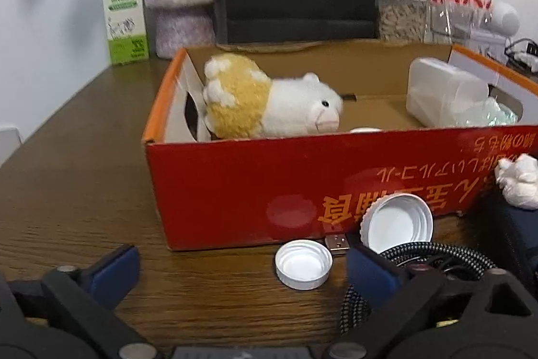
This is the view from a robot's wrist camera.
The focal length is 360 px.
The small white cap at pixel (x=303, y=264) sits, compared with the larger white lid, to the left in the photo.
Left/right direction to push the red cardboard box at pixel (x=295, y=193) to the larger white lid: right.
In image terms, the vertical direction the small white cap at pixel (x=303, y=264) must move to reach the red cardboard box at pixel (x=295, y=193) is up.
